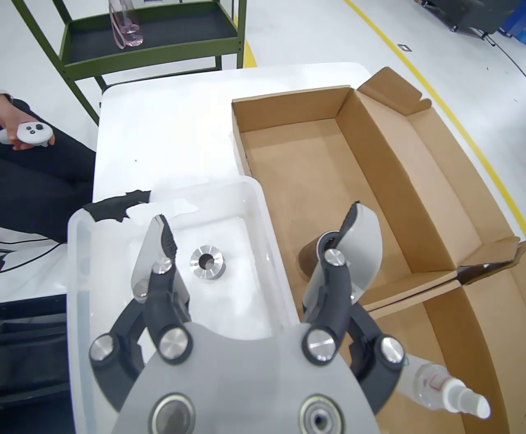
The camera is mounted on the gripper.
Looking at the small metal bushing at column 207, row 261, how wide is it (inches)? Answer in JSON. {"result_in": 1.6}
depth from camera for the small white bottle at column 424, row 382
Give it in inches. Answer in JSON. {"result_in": 5.9}
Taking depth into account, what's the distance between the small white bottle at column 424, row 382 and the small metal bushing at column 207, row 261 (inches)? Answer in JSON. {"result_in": 9.4}
